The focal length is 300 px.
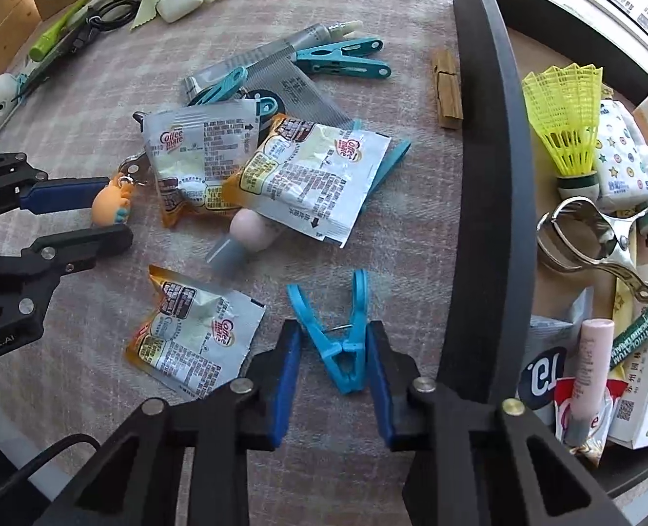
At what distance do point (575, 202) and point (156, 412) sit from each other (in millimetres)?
192

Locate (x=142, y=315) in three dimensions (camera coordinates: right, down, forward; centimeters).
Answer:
(-9.3, 2.8, 13.2)

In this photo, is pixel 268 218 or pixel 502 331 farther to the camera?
pixel 268 218

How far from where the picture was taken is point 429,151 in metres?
0.141

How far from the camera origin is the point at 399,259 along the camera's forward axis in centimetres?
13.3

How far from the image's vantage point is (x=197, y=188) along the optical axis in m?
0.123

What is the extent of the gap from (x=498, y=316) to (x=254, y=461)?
126 millimetres

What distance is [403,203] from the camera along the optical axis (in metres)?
0.137

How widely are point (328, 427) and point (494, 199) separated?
12.0 centimetres

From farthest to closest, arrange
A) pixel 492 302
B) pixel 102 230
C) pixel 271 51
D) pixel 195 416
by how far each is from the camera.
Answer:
pixel 271 51, pixel 102 230, pixel 492 302, pixel 195 416

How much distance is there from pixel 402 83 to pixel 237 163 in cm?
10.7

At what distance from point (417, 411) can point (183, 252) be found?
0.404 feet

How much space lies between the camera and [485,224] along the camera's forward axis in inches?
4.20

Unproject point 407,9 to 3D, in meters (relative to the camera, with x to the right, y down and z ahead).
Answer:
(0.063, -0.195, 0.161)

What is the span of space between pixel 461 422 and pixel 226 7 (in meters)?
0.293

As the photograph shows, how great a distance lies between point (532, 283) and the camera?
3.20 inches

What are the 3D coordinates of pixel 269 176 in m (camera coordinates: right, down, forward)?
(-0.021, -0.034, 0.113)

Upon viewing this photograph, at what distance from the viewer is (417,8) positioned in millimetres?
162

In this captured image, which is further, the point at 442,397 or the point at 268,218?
the point at 268,218

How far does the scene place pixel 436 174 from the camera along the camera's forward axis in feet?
0.457

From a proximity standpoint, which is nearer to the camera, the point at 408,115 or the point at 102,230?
the point at 102,230

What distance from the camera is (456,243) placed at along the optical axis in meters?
0.134

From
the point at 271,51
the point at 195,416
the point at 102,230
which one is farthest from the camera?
the point at 271,51
